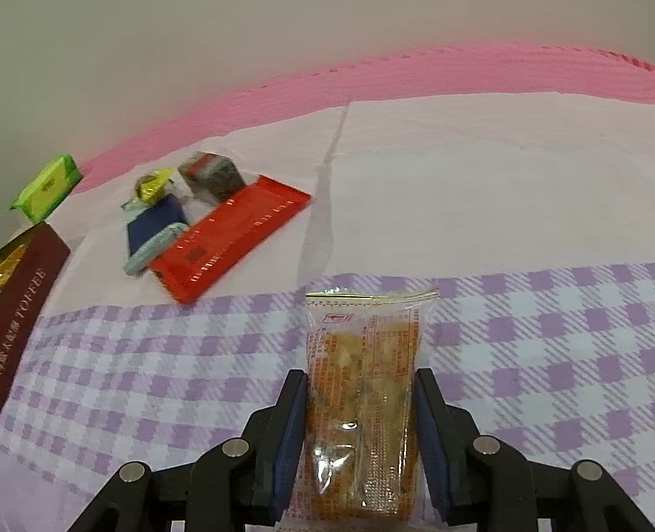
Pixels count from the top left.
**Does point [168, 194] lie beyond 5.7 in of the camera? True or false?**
true

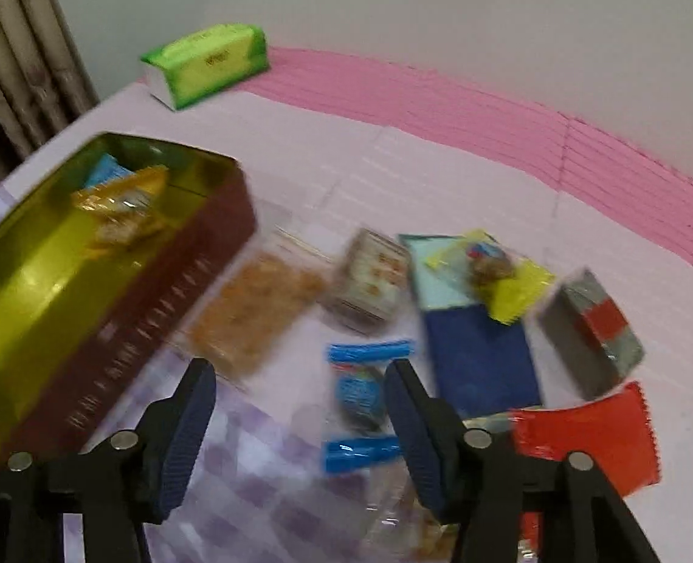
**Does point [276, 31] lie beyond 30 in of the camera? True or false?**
false

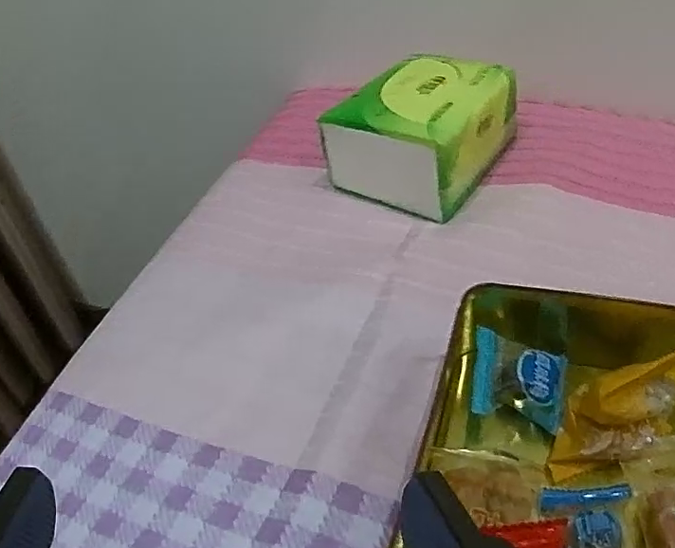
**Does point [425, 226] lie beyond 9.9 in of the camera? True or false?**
true

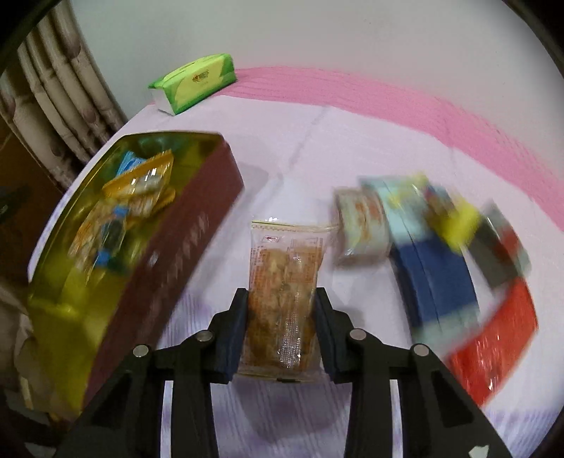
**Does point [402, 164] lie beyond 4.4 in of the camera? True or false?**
true

